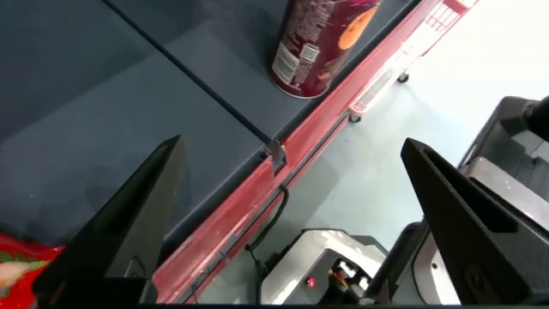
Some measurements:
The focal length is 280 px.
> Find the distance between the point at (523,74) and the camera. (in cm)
206.1
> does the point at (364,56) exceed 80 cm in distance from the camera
No.
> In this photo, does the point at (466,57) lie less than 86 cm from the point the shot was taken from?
No.
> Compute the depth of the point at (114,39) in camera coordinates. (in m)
0.257
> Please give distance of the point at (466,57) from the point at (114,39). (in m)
2.336
